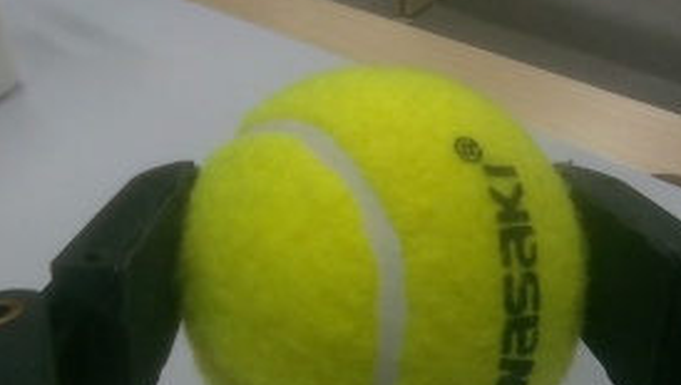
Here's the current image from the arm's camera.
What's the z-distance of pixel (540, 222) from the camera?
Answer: About 2.5 inches.
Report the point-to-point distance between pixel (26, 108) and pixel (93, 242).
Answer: ~11.2 inches
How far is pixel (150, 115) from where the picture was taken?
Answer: The depth is 11.8 inches.
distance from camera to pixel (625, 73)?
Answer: 63.2 inches, roughly.
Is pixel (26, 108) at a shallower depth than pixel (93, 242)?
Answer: No.
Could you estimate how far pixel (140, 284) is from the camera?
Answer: The depth is 2.6 inches.
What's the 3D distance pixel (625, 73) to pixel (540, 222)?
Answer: About 70.1 inches, straight-line.
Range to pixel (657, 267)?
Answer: Depth: 2.7 inches.
